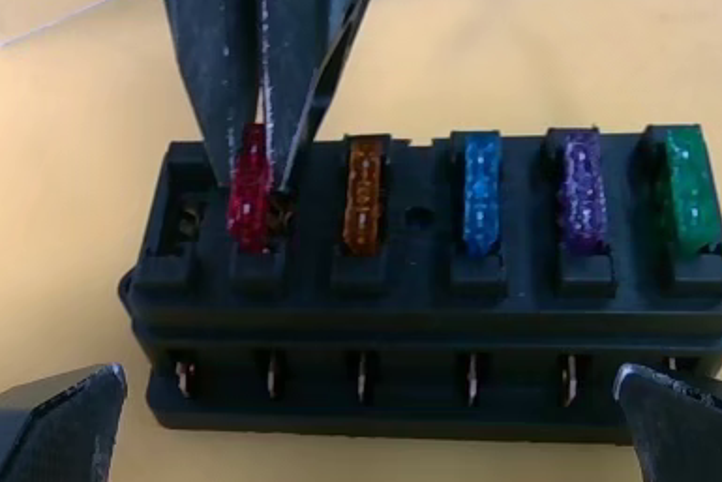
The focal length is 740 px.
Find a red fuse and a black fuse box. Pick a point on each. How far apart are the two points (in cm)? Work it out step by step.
Red fuse: at (248, 218), depth ≈ 11.3 cm
Black fuse box: at (422, 340), depth ≈ 11.8 cm
Gap across the image ≈ 3.3 cm
Depth gap = 11.8 - 11.3 = 0.5 cm
Straight-line distance = sqrt(gap across the image^2 + depth gap^2) = sqrt(3.3^2 + 0.5^2) = 3.3 cm
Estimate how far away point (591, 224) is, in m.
0.11
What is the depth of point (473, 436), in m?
0.13
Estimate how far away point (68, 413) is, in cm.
8.1
